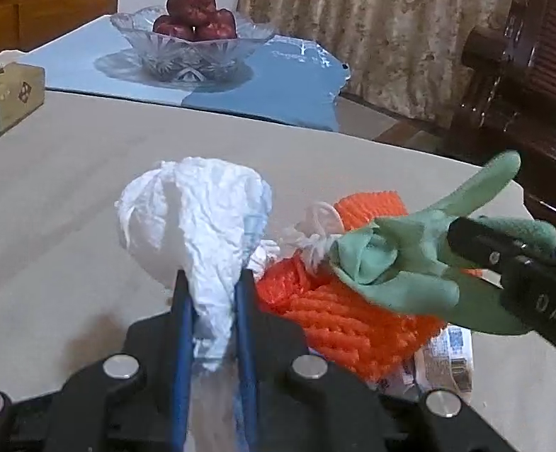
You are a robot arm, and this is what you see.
1. Which sits further from the lens, the point at (386,307) or the crumpled white tissue at (193,222)?
The point at (386,307).
2. Give me the depth of the point at (245,317). Measure in millimeters.
103mm.
3. What's the distance to the point at (430,132) from the camera position? Measure in millimeters.
2071mm.
4. From the point at (430,132), how far is the crumpled white tissue at (193,222)? Measure in millimeters.
2149mm.
5. Depth estimate for the point at (303,104), please. Measure in millimeters.
648mm.
6. Answer this for the image: the point at (332,410) closer to the camera than the point at (413,258)? (yes/no)
Yes.
